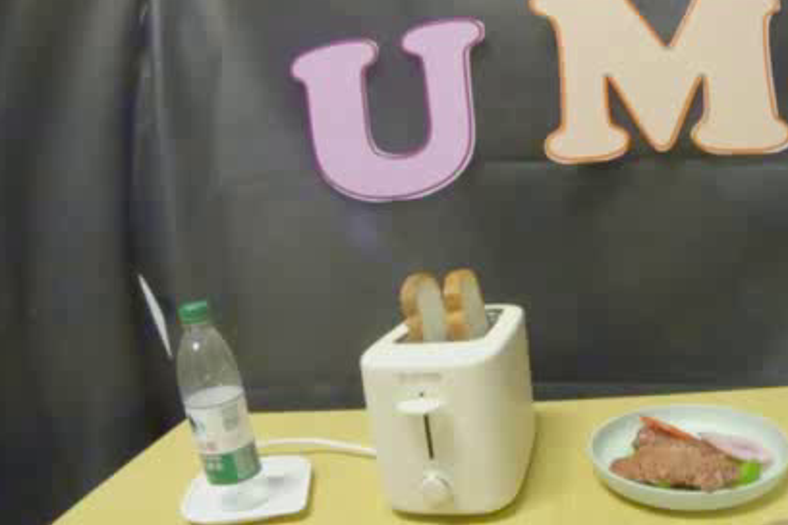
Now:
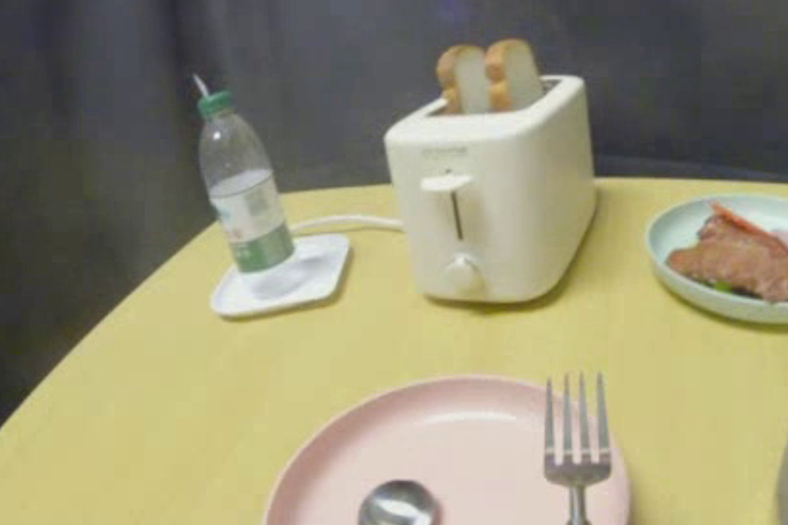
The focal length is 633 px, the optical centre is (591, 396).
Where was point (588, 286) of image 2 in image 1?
[541, 496]
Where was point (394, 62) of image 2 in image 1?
[332, 287]
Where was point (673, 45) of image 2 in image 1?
[586, 269]
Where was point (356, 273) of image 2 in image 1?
[321, 492]
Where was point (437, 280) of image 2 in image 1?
[410, 496]
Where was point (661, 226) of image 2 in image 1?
[600, 440]
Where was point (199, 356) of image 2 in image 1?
out of view
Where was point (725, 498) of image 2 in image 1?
out of view
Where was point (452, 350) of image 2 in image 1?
out of view
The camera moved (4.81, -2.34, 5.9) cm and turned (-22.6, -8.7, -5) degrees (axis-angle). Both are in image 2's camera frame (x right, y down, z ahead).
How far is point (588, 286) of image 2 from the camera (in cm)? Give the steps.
Same point in image 1: (541, 496)
Lens distortion: too large to triangulate
Estimated depth: about 54.8 cm
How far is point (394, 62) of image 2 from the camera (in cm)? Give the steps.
Same point in image 1: (332, 287)
Lens distortion: too large to triangulate
Estimated depth: about 71.8 cm
